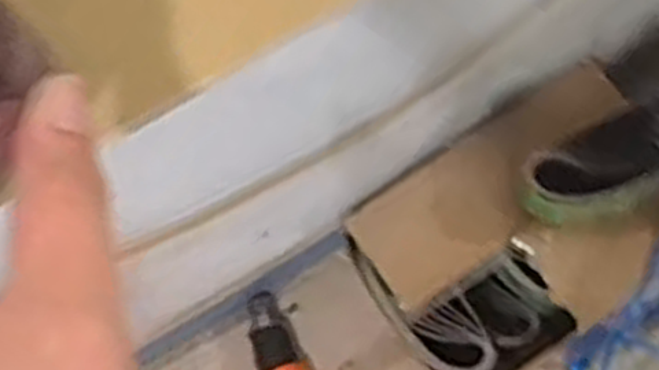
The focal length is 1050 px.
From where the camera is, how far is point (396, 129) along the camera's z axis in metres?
1.36

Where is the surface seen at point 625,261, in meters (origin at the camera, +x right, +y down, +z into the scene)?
(0.418, 0.108, 1.452)

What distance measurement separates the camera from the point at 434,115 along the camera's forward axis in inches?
53.70

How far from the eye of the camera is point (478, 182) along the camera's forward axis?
4.568 feet

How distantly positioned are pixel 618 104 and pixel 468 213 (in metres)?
0.26

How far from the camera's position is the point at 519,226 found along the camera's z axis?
1.42 meters

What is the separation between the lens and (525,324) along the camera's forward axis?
4.775 ft

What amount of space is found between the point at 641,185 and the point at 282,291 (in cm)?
55.3

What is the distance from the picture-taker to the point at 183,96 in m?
0.34

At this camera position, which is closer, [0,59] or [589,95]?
[0,59]

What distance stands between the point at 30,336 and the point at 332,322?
130.1 cm

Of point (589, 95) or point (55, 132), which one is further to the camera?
point (589, 95)

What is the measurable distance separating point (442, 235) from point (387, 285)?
0.10 metres

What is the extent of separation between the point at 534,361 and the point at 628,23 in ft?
1.61

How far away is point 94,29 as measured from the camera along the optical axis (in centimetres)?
34.4

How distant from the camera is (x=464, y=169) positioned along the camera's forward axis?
1386 mm

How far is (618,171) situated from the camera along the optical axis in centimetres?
130.6

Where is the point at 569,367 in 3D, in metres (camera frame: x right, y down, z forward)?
(0.342, 0.262, 1.478)

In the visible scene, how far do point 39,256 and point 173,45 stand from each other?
104 mm

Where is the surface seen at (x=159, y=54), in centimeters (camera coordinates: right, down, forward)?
(-5.3, -4.2, 34.2)
